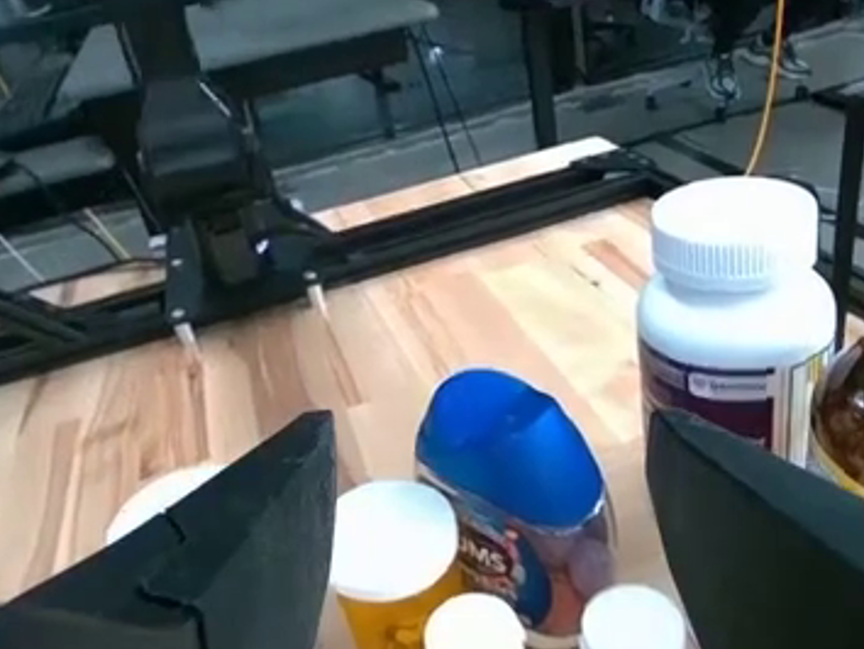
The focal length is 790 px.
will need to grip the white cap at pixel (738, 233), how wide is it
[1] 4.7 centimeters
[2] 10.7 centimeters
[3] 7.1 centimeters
1
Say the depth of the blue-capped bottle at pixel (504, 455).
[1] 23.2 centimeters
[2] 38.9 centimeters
1
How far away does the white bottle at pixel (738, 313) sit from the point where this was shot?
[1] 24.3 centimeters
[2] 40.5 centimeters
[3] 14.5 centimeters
1
